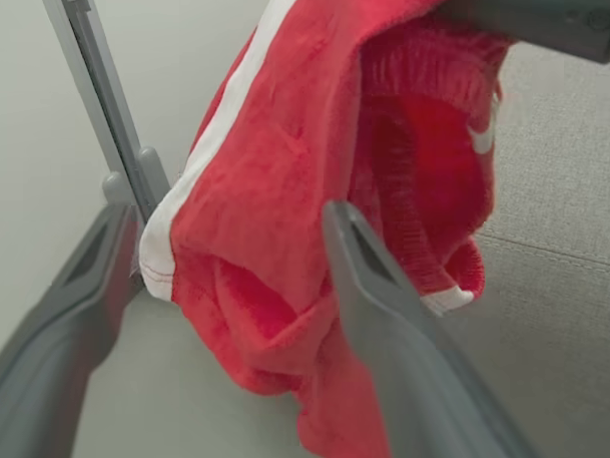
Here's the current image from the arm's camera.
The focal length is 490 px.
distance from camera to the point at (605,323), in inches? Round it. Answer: Approximately 13 in.
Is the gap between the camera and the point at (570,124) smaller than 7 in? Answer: No.
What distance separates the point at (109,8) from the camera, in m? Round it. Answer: 0.64 m from the camera.
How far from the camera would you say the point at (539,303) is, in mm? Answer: It's roughly 350 mm from the lens.
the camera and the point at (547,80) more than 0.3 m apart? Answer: Yes.
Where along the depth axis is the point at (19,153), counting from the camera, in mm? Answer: It's roughly 579 mm from the lens.
